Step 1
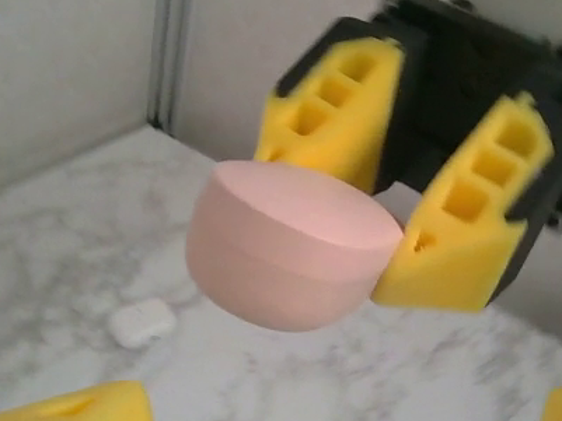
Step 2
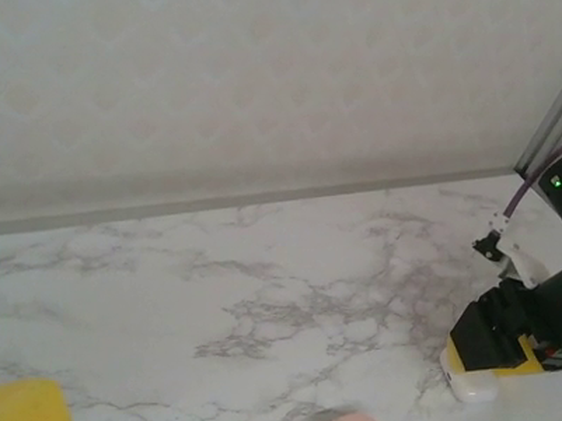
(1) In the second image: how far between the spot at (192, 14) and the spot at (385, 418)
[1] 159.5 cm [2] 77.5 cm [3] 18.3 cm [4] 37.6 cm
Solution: 4
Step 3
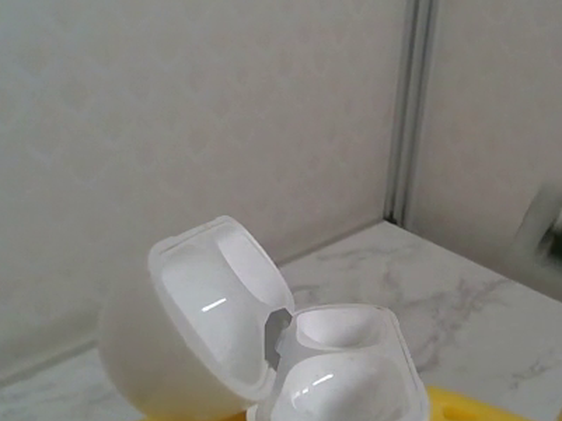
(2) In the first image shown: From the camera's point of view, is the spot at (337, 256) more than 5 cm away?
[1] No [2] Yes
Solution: 2
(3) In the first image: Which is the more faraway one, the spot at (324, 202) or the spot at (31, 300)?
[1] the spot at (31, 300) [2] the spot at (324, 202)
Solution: 1
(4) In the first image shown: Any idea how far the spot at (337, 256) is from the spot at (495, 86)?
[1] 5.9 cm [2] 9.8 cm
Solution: 2
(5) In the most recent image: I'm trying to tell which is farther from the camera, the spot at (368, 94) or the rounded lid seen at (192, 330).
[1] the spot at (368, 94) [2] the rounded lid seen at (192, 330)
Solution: 1
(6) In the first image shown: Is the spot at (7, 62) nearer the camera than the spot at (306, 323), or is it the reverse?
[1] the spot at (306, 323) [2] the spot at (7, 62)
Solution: 1
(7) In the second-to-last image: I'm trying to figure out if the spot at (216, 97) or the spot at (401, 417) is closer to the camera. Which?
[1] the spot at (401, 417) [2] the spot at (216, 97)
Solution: 1
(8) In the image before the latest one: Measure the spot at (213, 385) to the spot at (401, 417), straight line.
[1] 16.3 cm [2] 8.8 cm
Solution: 1
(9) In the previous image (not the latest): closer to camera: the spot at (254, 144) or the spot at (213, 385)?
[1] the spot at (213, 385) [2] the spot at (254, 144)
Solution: 1
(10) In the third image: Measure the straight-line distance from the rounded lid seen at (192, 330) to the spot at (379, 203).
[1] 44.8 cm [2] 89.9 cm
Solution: 2
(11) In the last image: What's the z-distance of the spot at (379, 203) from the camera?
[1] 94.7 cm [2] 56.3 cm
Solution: 1
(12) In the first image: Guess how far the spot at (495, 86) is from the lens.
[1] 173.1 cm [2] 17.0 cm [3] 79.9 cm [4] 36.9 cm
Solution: 2
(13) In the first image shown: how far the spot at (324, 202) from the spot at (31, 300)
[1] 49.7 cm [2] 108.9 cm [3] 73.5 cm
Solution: 1
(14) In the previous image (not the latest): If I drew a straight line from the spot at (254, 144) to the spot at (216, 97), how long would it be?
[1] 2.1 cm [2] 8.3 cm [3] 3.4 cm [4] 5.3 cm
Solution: 2
